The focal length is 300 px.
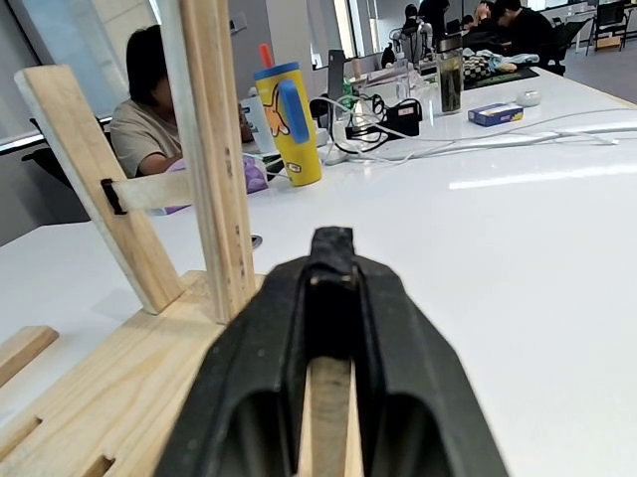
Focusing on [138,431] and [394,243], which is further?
[394,243]

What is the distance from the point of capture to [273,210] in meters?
0.526

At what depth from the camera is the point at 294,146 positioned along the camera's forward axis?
0.566 meters

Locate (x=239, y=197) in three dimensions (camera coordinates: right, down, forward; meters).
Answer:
(-0.057, -0.039, 0.205)

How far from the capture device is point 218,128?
179 millimetres

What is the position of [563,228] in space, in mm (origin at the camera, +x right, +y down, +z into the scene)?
(227, -24, 285)

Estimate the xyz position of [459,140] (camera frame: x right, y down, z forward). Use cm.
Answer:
(27.1, -22.5, 60.1)

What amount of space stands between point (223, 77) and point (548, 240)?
0.969 ft

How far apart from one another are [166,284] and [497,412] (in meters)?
0.279

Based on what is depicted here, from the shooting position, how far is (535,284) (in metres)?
0.235

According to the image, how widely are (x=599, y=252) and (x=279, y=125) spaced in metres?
0.491

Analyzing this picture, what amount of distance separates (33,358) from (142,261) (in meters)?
0.175

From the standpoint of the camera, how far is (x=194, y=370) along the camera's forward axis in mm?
211

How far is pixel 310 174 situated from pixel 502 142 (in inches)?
13.67

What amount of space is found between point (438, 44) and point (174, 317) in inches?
34.85

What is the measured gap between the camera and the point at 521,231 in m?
0.298

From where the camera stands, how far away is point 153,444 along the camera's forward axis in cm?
17.0

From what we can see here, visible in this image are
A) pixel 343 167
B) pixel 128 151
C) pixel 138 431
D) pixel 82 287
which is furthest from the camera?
pixel 128 151

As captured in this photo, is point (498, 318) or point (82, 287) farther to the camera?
point (82, 287)

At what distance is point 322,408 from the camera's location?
0.090 meters

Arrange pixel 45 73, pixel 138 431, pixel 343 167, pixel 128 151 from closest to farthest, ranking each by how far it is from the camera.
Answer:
1. pixel 138 431
2. pixel 45 73
3. pixel 343 167
4. pixel 128 151

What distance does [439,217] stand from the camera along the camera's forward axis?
361mm
